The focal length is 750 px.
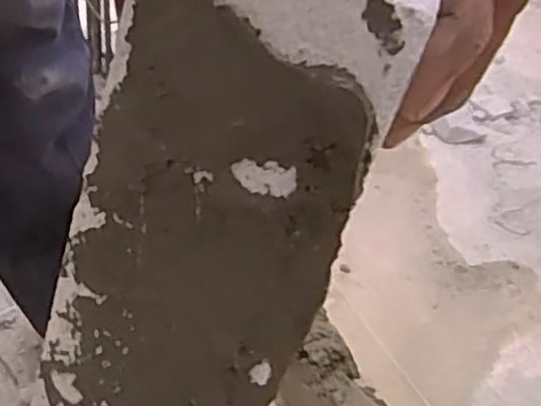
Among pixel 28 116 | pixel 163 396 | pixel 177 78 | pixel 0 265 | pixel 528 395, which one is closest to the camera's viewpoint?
pixel 177 78

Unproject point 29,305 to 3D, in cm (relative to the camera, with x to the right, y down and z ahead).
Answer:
(-23.9, 10.1, 71.6)

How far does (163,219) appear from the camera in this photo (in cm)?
21.1

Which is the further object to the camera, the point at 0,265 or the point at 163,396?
the point at 0,265

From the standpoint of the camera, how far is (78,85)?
0.61 metres

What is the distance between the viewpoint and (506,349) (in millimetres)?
954

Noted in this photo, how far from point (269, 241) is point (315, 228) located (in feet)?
0.04

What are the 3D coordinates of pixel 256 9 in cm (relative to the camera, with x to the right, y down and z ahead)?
(-0.4, -4.6, 18.5)

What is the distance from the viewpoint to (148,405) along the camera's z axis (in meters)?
0.24

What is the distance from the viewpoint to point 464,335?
97.3 centimetres

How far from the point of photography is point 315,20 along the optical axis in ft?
0.60

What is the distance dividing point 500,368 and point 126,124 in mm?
821

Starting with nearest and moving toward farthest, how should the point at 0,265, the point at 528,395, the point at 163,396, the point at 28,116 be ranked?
the point at 163,396 < the point at 28,116 < the point at 0,265 < the point at 528,395

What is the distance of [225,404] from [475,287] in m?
0.86

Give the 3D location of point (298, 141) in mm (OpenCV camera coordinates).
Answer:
(7, -15, 194)

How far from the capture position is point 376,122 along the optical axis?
0.624ft

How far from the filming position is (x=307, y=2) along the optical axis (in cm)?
18.3

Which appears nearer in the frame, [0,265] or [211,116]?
[211,116]

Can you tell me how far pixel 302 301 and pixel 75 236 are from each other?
7.0 centimetres

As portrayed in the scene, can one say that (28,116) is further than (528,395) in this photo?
No

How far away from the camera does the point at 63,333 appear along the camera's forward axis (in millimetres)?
234

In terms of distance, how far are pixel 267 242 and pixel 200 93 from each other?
44 mm
